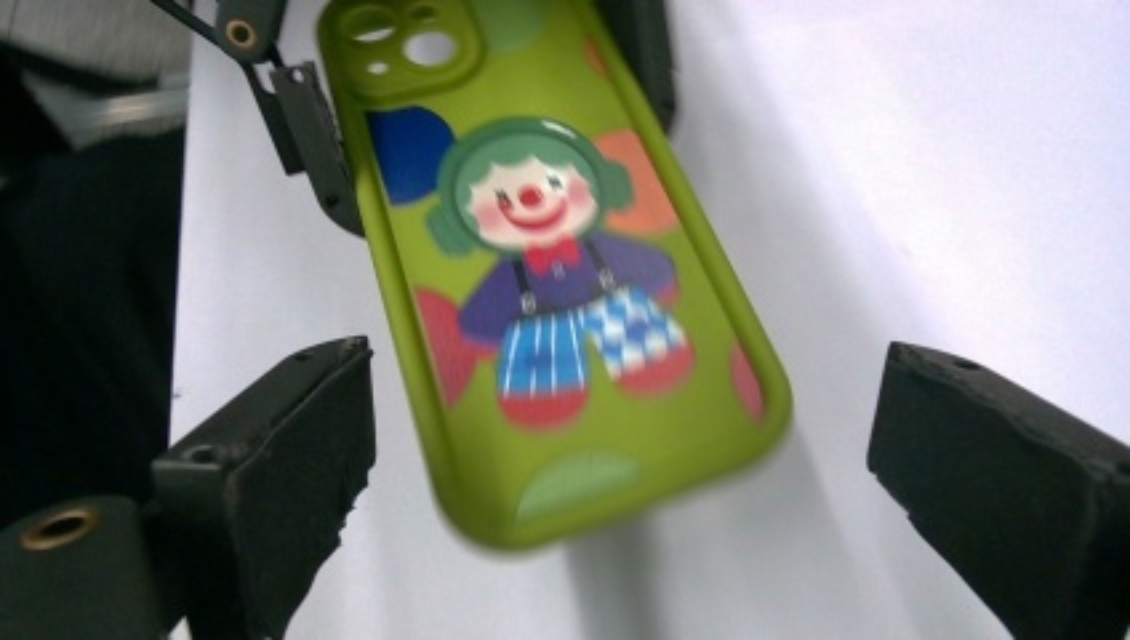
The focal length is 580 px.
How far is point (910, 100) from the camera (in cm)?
23.5
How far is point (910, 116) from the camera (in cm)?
23.1
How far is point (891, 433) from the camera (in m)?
0.089
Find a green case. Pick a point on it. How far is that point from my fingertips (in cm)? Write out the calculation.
Where the fingertips would meet: at (610, 364), depth ≈ 11.2 cm
Green case: at (598, 385), depth ≈ 11.6 cm
Ahead = object depth - fingertip depth = 11.6 - 11.2 = 0.4 cm
Right of the fingertips ≈ -0.2 cm
Down from the fingertips ≈ 0.4 cm
Total distance = sqrt(ahead^2 + right^2 + down^2) = sqrt(0.4^2 + (-0.2)^2 + 0.4^2) = 0.6 cm
